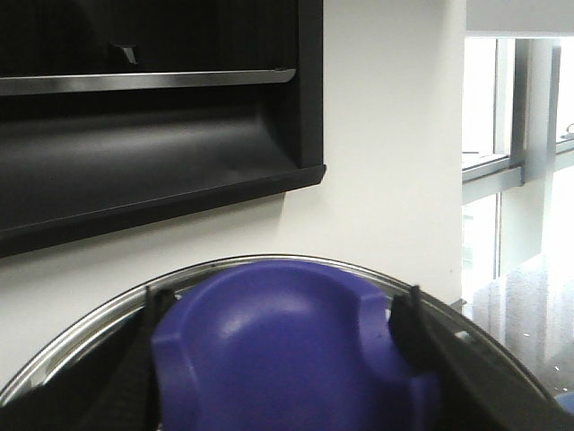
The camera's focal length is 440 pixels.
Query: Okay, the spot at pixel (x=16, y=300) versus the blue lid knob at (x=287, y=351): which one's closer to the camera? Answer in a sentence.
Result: Between the spot at pixel (x=16, y=300) and the blue lid knob at (x=287, y=351), the one more in the foreground is the blue lid knob at (x=287, y=351).
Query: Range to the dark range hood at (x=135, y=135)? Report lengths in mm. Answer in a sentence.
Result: The range from the camera to the dark range hood at (x=135, y=135) is 406 millimetres.
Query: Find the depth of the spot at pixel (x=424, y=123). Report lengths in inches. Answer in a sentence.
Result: The distance between the lens and the spot at pixel (x=424, y=123) is 27.5 inches.
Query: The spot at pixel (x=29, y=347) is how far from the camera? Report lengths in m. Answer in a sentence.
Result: Relative to the camera, the spot at pixel (x=29, y=347) sits at a depth of 0.409 metres.
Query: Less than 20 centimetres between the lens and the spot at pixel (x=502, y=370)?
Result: Yes.
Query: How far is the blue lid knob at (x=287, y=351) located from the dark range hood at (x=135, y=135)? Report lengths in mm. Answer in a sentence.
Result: The vector from the blue lid knob at (x=287, y=351) to the dark range hood at (x=135, y=135) has a length of 345 millimetres.
